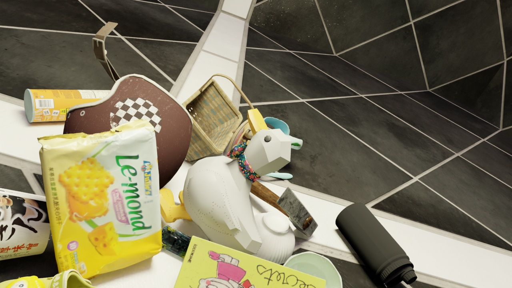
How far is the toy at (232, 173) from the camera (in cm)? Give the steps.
Edge pixels: (257, 109), (206, 236)
True size across the line of sight ≈ 25.2 cm
Size in the image = sqrt((257 - 206)^2 + (236 - 109)^2) = 137 px
Focal length ≈ 370 px
Depth = focal length * true size / size in the image = 370 * 25.2 / 137 = 68.1 cm
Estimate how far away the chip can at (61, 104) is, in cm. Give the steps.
Edge pixels: (24, 93), (107, 94)
True size across the line of sight ≈ 20.2 cm
Size in the image = sqrt((107 - 24)^2 + (94 - 93)^2) = 83 px
Depth = focal length * true size / size in the image = 370 * 20.2 / 83 = 90.0 cm
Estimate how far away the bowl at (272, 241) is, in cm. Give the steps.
Edge pixels: (274, 212), (274, 262)
True size across the line of sight ≈ 10.3 cm
Size in the image = 262 - 212 = 50 px
Depth = focal length * true size / size in the image = 370 * 10.3 / 50 = 76.2 cm
